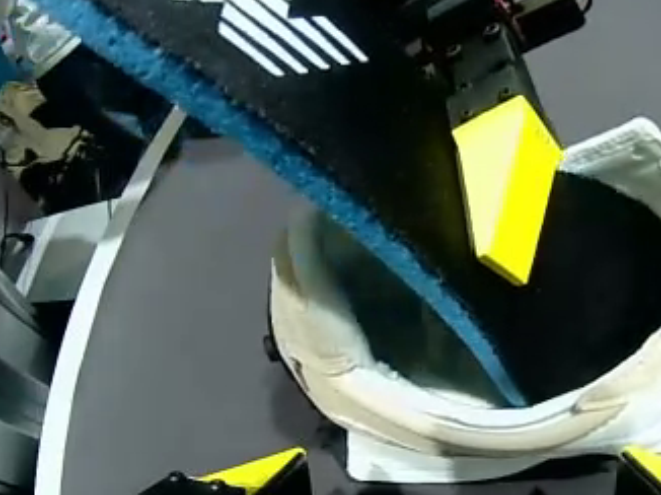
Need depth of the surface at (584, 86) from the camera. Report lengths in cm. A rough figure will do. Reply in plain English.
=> The camera sees the surface at (584, 86) at a depth of 31 centimetres.
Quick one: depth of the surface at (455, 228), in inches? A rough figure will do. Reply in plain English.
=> Relative to the camera, the surface at (455, 228) sits at a depth of 4 inches.
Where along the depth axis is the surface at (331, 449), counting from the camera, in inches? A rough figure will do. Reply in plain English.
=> The distance between the lens and the surface at (331, 449) is 7 inches.
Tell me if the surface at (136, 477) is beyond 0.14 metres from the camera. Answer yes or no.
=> yes
